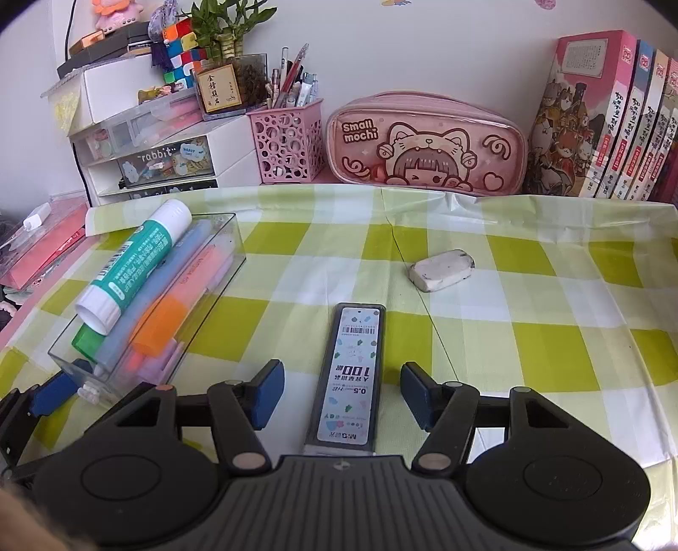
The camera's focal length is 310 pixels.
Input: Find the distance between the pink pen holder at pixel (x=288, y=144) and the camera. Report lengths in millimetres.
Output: 341 millimetres
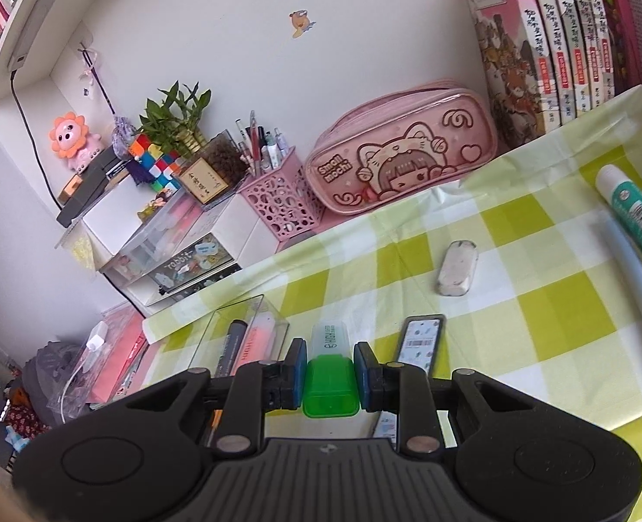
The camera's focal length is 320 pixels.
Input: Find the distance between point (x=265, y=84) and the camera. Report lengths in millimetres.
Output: 378 millimetres
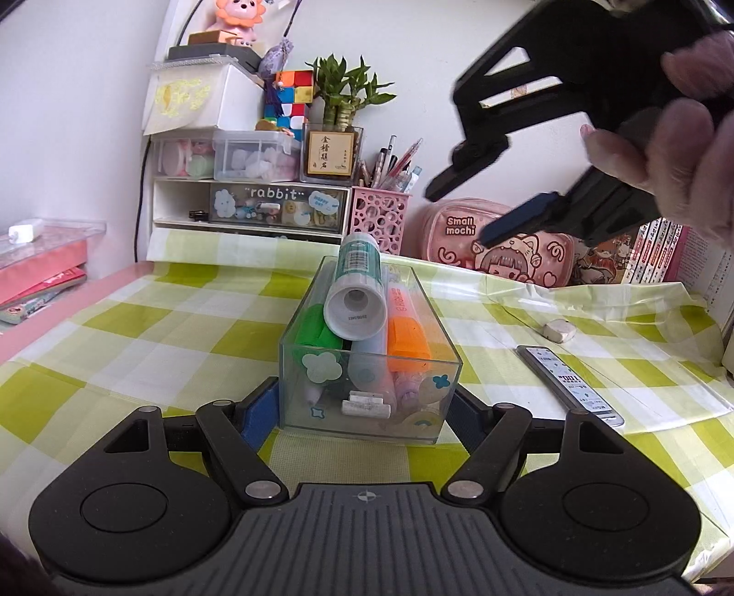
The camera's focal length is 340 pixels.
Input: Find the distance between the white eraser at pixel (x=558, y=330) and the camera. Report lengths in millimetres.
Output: 277 millimetres
